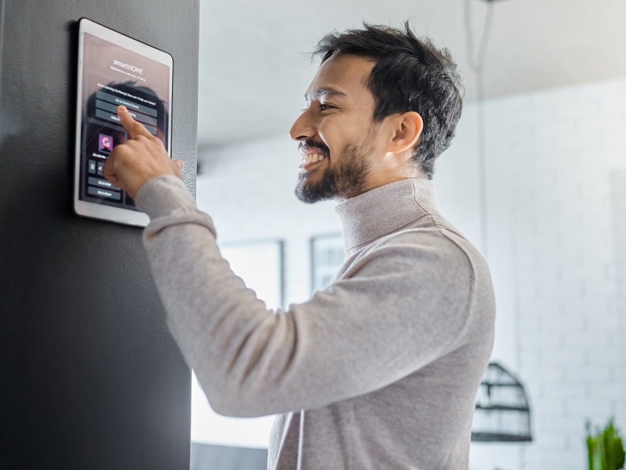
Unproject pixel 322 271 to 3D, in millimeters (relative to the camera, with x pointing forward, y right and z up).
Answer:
(4652, 68, -249)

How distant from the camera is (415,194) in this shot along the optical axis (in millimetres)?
1058

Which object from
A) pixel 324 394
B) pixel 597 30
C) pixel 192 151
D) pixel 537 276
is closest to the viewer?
pixel 324 394

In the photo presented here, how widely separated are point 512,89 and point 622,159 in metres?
0.72

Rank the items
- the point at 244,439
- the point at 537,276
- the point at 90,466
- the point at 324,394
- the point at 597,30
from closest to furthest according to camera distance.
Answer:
1. the point at 324,394
2. the point at 90,466
3. the point at 597,30
4. the point at 537,276
5. the point at 244,439

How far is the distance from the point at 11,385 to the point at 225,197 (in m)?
4.49

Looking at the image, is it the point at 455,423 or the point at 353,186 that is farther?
the point at 353,186

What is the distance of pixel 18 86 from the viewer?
0.82 metres

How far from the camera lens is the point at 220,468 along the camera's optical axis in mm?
2881

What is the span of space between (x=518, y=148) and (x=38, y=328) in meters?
3.60

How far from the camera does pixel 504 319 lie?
13.0ft

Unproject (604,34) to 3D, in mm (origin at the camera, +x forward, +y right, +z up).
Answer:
(3215, 1369, 942)

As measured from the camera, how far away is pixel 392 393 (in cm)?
87

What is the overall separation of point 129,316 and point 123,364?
0.22 feet

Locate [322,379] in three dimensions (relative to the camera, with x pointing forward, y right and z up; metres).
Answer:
(0.74, 0.01, -0.16)

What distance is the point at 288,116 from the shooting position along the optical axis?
14.8 ft

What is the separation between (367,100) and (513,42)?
2470 mm

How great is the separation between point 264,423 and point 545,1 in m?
3.14

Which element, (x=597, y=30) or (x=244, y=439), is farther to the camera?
(x=244, y=439)

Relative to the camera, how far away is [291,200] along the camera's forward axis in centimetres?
482

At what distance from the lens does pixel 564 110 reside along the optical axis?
12.8 feet

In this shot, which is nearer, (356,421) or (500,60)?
(356,421)

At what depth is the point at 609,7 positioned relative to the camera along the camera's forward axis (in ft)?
9.68
